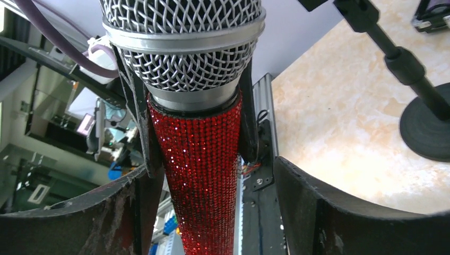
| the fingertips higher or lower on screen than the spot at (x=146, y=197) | Higher |
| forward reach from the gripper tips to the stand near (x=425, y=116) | 0.13 m |
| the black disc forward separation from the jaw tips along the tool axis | 0.11 m |
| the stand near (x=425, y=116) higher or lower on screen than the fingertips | Higher |
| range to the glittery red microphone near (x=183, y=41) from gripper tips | 0.10 m |
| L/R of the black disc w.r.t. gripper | Right |
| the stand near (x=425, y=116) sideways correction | 0.27 m to the right |
